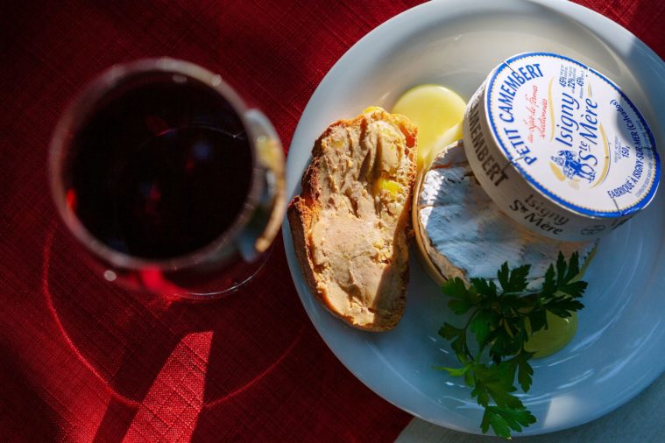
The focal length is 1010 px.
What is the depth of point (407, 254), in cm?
46.0
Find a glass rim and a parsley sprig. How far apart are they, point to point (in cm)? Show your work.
Glass rim: at (78, 120), depth ~ 37.0 cm
Parsley sprig: at (505, 334), depth ~ 44.4 cm
Offset in the image plane ~ 19.1 cm
Depth offset = 44.4 - 37.0 = 7.4 cm
Total distance = sqrt(offset in the image plane**2 + depth offset**2) = sqrt(19.1**2 + 7.4**2) = 20.5 cm
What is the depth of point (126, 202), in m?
0.385
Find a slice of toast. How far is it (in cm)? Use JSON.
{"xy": [357, 218], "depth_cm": 46.0}
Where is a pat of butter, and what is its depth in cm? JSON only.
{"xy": [432, 118], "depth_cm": 47.5}
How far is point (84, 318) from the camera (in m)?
0.489
